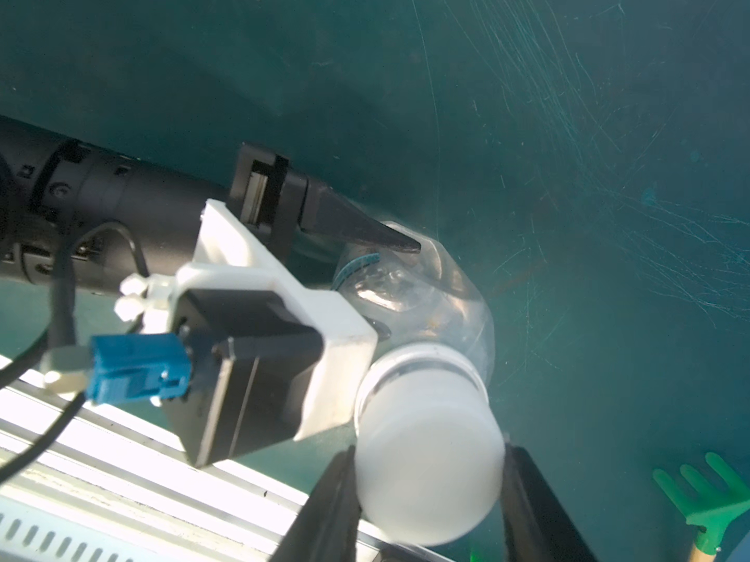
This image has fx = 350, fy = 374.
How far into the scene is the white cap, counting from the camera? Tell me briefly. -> Its depth is about 8.7 cm.
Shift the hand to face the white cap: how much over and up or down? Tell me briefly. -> Approximately 0.2 cm right and 1.0 cm up.
